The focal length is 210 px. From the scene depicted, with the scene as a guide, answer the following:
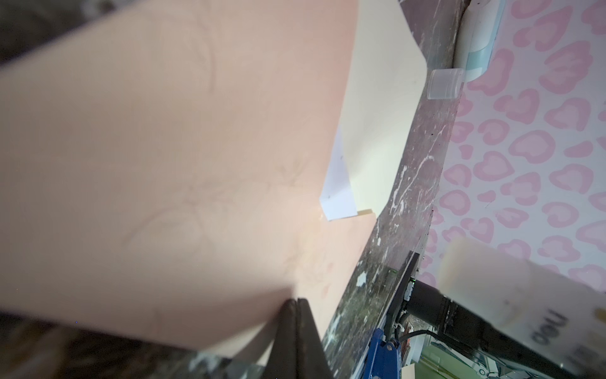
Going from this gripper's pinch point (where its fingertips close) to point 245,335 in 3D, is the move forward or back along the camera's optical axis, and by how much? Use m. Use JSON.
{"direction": "back", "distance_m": 0.018}

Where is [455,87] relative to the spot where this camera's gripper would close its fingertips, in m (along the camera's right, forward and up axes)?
(0.153, 0.107, 0.141)

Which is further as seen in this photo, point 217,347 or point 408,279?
point 408,279

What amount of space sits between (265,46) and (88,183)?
1.79 inches

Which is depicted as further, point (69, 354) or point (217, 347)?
point (217, 347)

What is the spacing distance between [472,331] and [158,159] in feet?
1.46

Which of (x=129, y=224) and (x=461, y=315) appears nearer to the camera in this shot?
(x=129, y=224)

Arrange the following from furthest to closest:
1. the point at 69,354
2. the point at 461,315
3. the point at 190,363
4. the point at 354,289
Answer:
the point at 461,315, the point at 354,289, the point at 190,363, the point at 69,354

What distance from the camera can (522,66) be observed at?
0.47 m

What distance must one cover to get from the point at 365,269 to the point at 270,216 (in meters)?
0.14

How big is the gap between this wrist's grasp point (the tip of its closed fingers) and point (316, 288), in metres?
0.02

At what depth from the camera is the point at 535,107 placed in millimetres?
470

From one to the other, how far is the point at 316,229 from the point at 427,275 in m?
0.80

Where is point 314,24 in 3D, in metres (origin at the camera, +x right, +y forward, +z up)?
(0.006, 0.062, 0.045)

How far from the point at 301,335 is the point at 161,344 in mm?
40

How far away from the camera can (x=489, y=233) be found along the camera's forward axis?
0.58m

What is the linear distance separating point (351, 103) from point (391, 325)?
392 millimetres

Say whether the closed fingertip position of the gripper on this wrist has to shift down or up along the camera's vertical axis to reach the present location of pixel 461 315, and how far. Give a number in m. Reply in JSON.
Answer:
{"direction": "down", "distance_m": 0.135}

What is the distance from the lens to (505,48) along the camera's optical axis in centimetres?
47.4

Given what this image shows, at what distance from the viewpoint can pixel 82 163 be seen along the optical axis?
1.36 inches

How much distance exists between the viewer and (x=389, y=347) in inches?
11.13

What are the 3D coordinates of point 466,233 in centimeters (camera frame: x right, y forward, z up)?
(49.5, 61.2, -12.1)

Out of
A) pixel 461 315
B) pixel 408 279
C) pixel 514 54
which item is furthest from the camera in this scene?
pixel 514 54

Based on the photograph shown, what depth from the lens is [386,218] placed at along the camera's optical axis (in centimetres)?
20.2

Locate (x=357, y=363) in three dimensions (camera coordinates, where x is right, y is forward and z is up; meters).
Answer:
(0.076, 0.255, -0.196)

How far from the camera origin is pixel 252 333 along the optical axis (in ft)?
0.26

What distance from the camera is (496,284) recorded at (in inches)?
2.70
